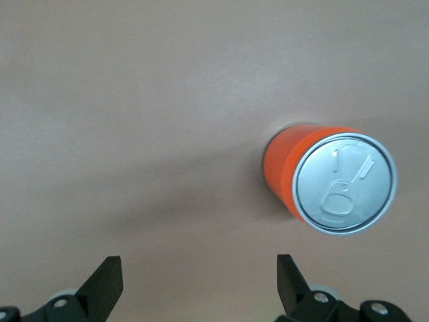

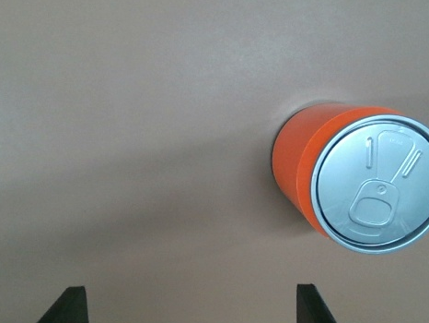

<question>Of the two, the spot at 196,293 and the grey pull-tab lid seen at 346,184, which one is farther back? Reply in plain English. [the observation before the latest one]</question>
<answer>That would be the spot at 196,293.</answer>
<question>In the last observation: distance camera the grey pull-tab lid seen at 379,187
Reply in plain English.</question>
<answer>Somewhere near 0.414 metres.</answer>
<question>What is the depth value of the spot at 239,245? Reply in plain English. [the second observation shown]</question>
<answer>Maybe 0.641 metres.</answer>
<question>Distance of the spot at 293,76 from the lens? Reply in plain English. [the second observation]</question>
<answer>About 0.586 metres.</answer>
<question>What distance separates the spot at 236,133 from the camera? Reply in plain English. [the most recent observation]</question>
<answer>I'd estimate 0.602 metres.</answer>
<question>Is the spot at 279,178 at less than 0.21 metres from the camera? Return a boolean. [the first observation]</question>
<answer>false</answer>
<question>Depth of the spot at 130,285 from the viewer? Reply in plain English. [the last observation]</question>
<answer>It's 0.650 metres away.</answer>
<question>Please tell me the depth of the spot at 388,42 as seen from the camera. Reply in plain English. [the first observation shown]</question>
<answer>0.569 metres or so.</answer>
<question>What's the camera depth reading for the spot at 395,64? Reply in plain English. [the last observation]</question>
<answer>The camera is 0.586 metres from the spot at 395,64.</answer>
